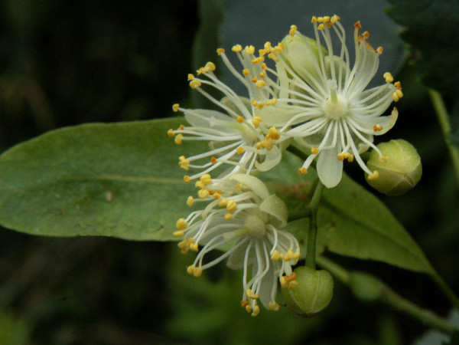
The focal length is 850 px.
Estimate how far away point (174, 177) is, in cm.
8.6
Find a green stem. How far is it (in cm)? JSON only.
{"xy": [392, 299], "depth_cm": 9.1}
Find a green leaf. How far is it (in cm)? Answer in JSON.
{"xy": [348, 221], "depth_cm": 8.6}
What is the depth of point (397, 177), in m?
0.073
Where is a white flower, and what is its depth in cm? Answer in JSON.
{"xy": [332, 98], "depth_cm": 8.0}
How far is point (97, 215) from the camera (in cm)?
8.5
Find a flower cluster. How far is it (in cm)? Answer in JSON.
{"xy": [262, 139], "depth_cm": 7.6}
